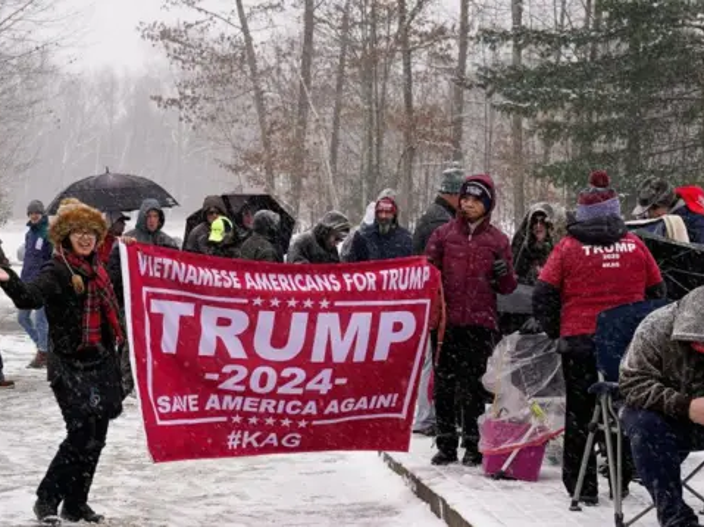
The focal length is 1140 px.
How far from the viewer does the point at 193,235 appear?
37.8ft

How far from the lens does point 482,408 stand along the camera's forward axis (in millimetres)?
7589

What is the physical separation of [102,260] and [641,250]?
10.4 feet

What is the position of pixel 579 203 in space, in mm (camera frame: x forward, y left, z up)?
(6517, -1311, 347)

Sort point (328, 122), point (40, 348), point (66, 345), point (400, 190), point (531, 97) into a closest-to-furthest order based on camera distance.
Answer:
point (66, 345)
point (40, 348)
point (531, 97)
point (400, 190)
point (328, 122)

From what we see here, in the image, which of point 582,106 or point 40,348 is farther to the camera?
point 582,106

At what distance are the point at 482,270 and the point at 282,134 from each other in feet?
103

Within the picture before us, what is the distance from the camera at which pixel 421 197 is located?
189 ft

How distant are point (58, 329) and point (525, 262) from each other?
12.5ft

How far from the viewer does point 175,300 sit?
655cm

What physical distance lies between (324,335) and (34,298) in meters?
1.74

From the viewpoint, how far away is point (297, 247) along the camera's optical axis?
9.83 m

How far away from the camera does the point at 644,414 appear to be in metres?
5.40

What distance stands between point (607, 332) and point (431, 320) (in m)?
1.45

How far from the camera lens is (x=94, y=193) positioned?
14406 mm

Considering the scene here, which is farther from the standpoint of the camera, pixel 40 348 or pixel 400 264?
pixel 40 348

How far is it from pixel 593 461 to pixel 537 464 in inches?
24.9

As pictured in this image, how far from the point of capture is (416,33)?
112 feet

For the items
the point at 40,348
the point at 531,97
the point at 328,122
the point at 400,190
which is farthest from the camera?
the point at 328,122

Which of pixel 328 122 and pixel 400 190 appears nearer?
pixel 400 190

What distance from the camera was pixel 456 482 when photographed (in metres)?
6.98

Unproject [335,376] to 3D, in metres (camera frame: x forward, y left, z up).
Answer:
(6.99, 0.10, -0.69)

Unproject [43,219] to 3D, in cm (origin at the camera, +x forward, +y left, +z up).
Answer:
(1279, 342, 49)
